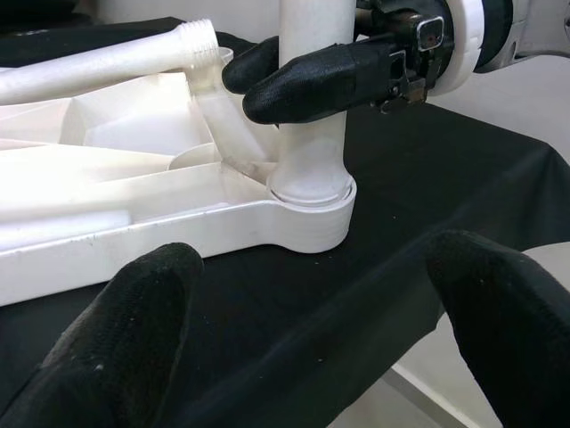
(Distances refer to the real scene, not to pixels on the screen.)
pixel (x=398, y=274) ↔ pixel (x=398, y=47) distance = 16 centimeters
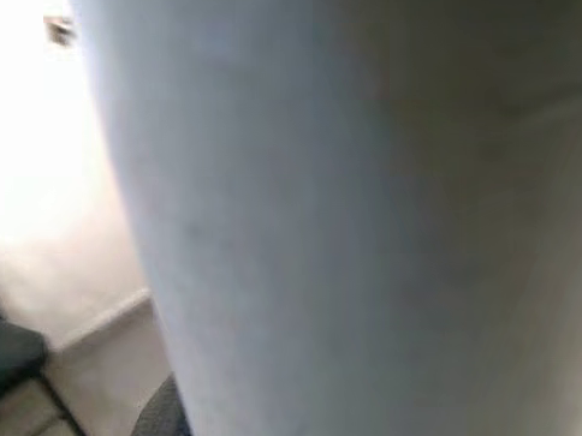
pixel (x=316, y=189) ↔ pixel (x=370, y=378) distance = 2 centimeters
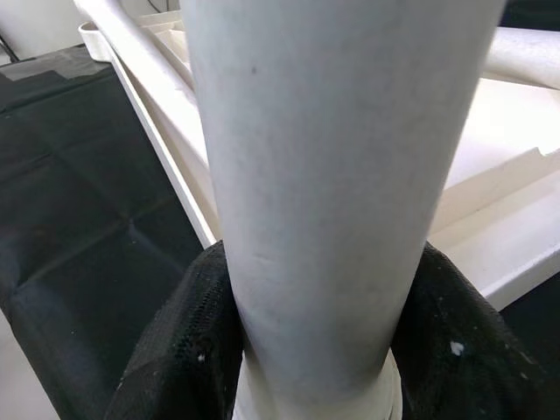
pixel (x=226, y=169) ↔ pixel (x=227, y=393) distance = 4 centimeters
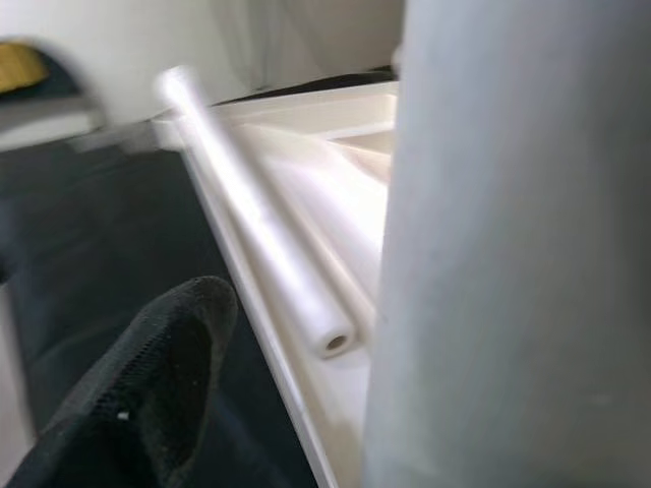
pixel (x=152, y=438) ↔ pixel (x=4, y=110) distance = 98 centimeters
